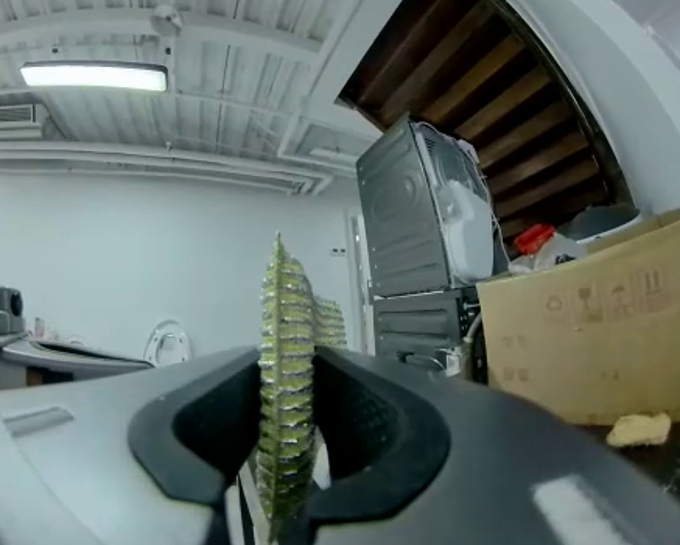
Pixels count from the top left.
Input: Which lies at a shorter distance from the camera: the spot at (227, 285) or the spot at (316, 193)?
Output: spot at (227, 285)
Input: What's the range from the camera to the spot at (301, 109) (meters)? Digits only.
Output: 1.55
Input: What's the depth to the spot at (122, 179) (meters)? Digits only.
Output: 1.69
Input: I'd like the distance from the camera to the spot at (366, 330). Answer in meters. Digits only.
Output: 2.96
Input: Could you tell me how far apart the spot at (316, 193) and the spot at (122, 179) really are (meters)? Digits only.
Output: 2.31
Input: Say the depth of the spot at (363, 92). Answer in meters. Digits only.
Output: 1.52
